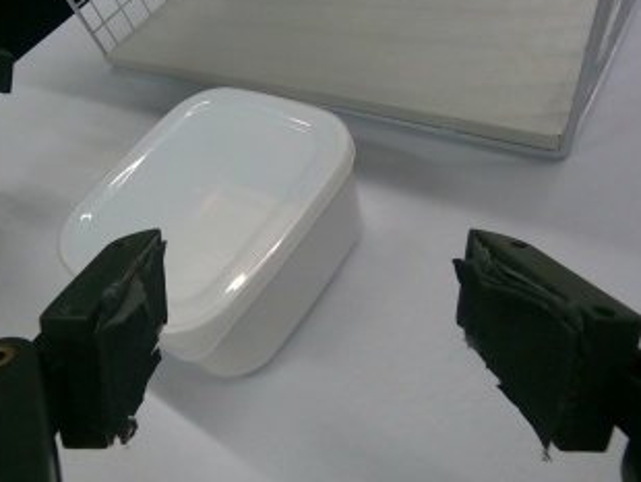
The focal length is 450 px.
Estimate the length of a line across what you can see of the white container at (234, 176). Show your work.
Actual size ≈ 12.1 cm
Edges: (142, 140), (319, 293)
Size in pixels = √((319 - 142)² + (293 - 140)²) = 234 px
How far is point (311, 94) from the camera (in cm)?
30.2
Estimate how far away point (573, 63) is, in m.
0.244
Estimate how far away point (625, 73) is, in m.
0.247
